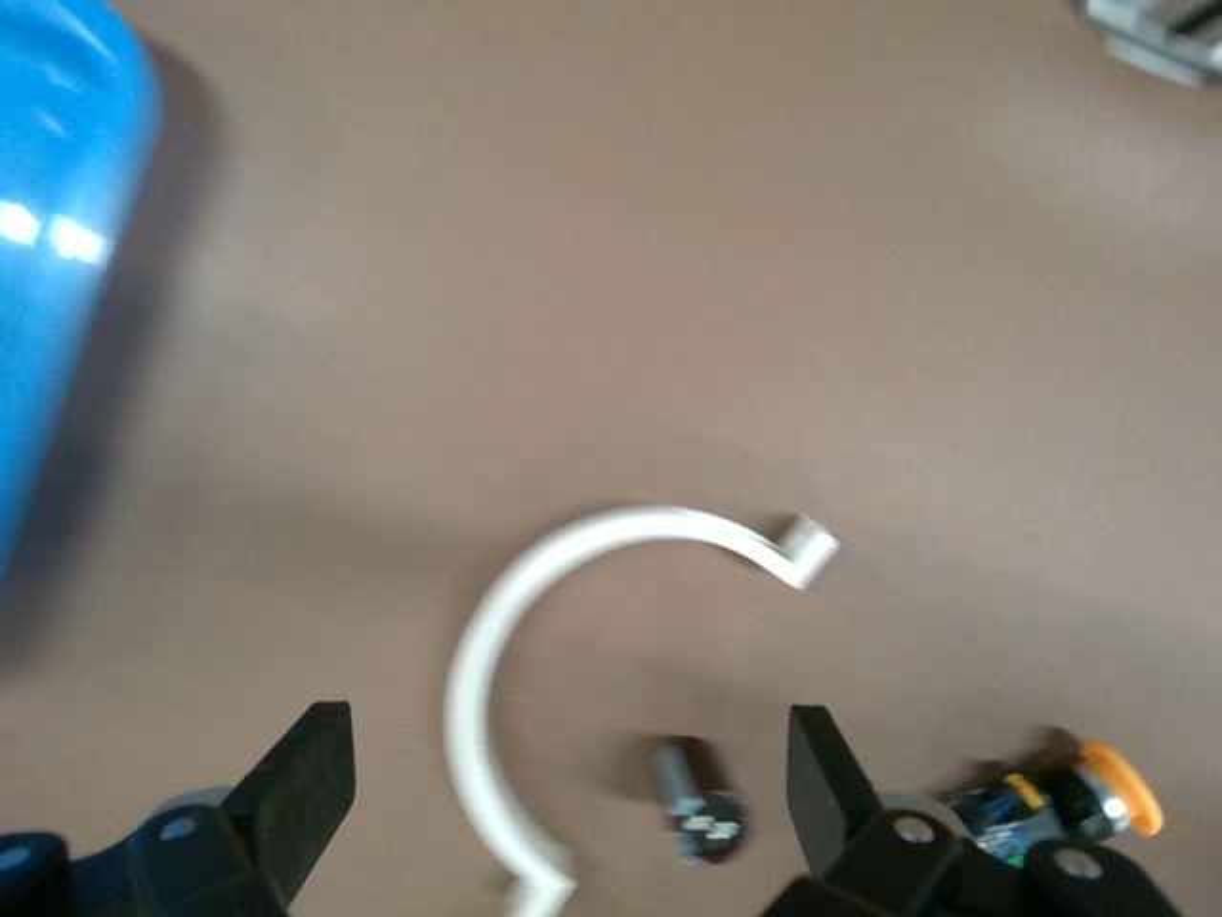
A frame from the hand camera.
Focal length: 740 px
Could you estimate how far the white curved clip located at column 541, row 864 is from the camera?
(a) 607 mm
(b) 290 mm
b

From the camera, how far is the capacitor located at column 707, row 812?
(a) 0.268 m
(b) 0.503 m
a

